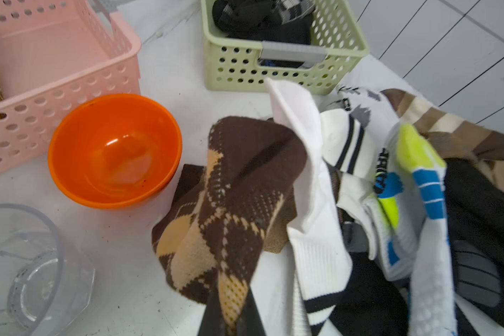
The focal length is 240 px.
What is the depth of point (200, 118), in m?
0.301
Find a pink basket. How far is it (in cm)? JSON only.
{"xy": [65, 56], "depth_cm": 30.8}
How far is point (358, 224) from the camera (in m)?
0.240
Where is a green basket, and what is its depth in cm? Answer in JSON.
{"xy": [235, 72], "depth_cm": 30.5}
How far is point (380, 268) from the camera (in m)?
0.246
